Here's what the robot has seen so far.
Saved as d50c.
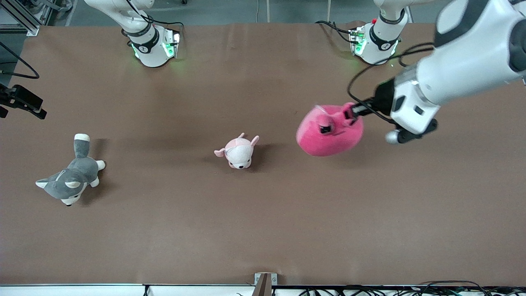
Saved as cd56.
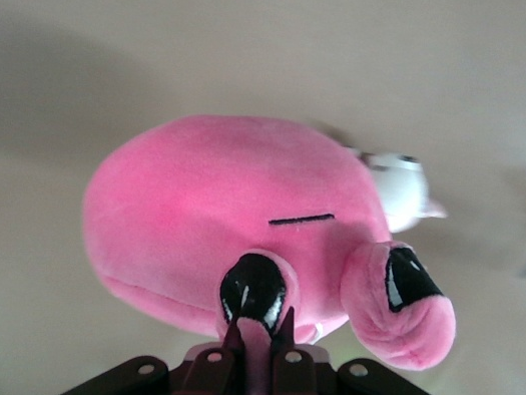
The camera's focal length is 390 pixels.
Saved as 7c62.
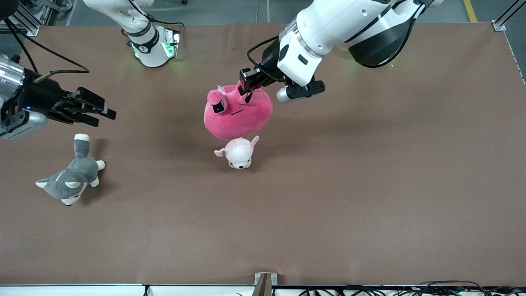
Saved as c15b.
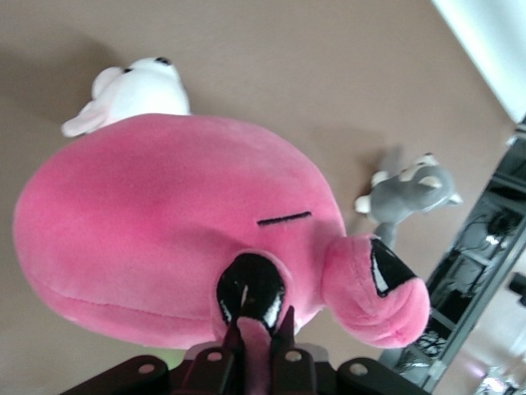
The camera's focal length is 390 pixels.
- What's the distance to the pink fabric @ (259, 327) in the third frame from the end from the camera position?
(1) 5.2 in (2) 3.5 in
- (1) 5.2 in
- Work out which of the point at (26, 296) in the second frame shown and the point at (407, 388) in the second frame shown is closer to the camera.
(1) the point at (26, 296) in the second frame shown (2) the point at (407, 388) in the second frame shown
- (2) the point at (407, 388) in the second frame shown
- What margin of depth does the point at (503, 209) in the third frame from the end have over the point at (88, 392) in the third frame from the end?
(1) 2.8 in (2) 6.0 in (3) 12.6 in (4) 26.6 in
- (4) 26.6 in
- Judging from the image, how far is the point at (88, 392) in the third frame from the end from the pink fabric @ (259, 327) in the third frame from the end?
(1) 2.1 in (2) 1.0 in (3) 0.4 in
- (1) 2.1 in
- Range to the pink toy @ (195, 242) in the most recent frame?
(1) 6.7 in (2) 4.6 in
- (1) 6.7 in
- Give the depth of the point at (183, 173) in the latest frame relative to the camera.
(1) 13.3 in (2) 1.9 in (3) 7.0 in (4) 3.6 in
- (3) 7.0 in
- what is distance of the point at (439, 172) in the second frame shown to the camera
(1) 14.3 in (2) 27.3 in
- (2) 27.3 in
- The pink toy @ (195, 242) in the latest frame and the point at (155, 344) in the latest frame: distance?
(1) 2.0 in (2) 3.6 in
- (1) 2.0 in
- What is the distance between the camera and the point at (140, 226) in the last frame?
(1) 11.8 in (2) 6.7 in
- (2) 6.7 in
